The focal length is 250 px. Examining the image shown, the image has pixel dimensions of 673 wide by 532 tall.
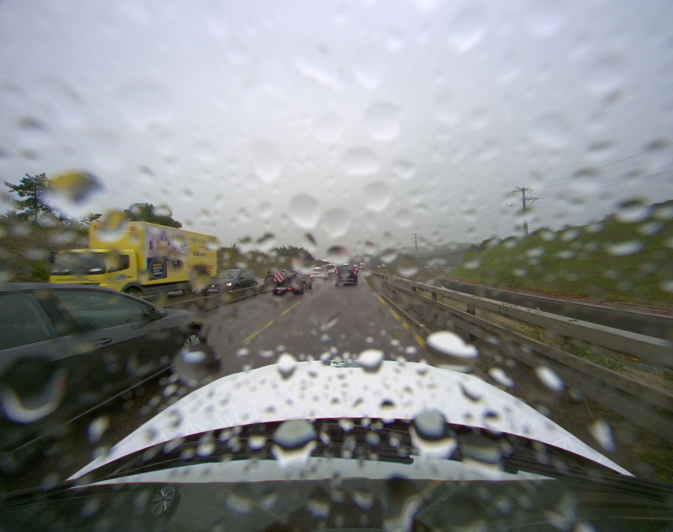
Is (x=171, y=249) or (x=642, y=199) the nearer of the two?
(x=642, y=199)

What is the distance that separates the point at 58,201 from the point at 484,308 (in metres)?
61.7

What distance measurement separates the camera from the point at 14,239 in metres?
19.0

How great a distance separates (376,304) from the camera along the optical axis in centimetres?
966

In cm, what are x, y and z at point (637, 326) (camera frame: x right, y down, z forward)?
(204, 42, 174)

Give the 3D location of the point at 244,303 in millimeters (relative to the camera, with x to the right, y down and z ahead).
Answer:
(-4712, 1870, 12254)

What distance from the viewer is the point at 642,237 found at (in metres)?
1.68

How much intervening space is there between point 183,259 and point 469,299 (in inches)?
581

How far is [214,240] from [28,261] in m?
13.5

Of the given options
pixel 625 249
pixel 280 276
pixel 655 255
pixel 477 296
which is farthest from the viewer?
pixel 280 276

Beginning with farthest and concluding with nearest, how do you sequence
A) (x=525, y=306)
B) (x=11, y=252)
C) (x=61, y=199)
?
(x=61, y=199)
(x=11, y=252)
(x=525, y=306)

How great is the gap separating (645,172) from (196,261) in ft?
57.1

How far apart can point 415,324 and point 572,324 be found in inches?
152

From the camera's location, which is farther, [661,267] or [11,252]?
[11,252]

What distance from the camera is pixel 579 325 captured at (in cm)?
234

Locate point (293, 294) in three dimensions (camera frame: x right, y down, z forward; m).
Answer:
(-2.41, 1.51, 12.84)

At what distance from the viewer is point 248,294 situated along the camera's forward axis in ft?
41.1

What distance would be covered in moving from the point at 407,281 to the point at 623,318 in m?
7.45

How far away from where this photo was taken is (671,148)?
1.60m

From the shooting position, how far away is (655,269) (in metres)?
1.64

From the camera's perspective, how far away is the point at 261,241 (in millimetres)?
12672

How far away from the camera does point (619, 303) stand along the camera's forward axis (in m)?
1.74

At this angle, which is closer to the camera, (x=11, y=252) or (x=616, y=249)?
(x=616, y=249)
